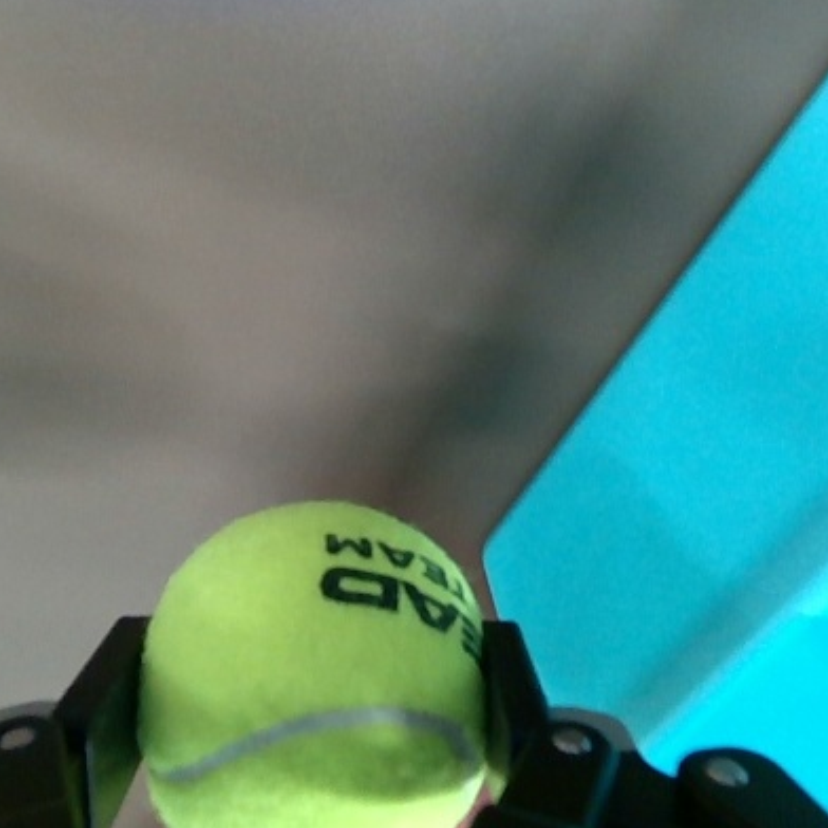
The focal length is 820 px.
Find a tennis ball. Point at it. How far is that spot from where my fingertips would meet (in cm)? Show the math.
Where the fingertips would meet: pixel (323, 657), depth ~ 16.4 cm
Tennis ball: pixel (317, 681), depth ~ 12.4 cm
Forward = object depth - fingertip depth = 12.4 - 16.4 = -4.0 cm
Right of the fingertips ~ 0.2 cm
Down from the fingertips ~ -1.1 cm
Straight-line distance = sqrt(forward**2 + right**2 + down**2) = sqrt((-4.0)**2 + 0.2**2 + (-1.1)**2) = 4.2 cm
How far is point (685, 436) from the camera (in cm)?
19.2
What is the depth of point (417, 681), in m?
0.128
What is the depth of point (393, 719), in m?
0.124
